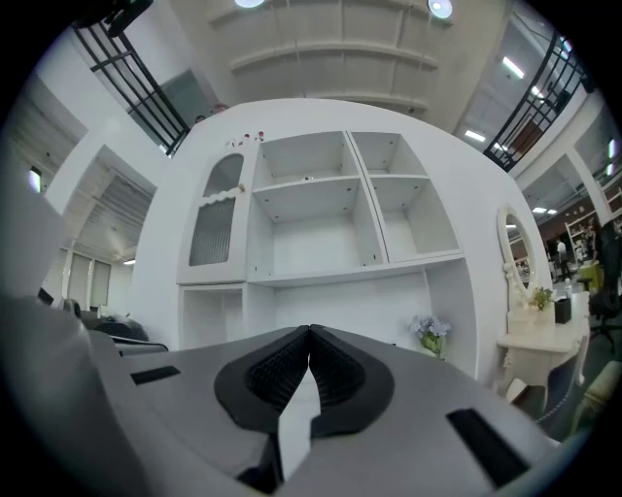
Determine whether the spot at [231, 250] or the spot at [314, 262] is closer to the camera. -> spot at [231, 250]
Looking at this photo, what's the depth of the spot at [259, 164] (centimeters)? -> 58.1
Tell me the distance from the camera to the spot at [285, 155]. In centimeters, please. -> 68.4
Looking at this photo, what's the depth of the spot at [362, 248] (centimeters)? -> 57.6
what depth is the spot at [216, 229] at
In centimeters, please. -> 45.8
